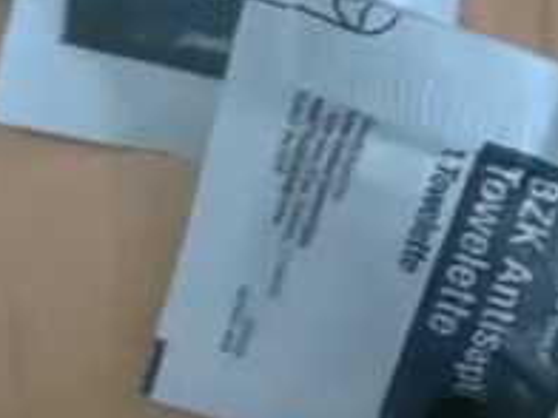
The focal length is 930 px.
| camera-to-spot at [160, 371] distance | 9.0 centimetres. |
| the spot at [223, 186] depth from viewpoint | 9.3 centimetres. |
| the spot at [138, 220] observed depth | 9.3 centimetres. |
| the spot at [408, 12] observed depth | 9.0 centimetres. |
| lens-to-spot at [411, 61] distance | 9.0 centimetres. |
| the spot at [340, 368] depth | 8.8 centimetres. |
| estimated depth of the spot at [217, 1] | 9.5 centimetres. |
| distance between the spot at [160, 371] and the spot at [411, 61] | 3.8 centimetres. |
